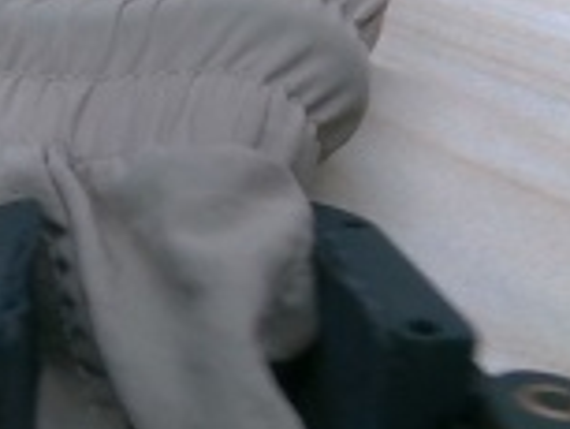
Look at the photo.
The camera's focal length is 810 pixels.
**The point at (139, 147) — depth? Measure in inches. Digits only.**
4.3

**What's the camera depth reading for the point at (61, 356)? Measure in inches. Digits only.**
3.7

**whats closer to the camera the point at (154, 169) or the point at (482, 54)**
point at (154, 169)

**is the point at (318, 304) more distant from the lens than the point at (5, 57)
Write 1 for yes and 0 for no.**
0

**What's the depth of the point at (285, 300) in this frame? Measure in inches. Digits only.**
3.6

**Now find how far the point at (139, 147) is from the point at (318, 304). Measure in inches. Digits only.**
1.4

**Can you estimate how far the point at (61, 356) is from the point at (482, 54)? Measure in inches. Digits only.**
3.7

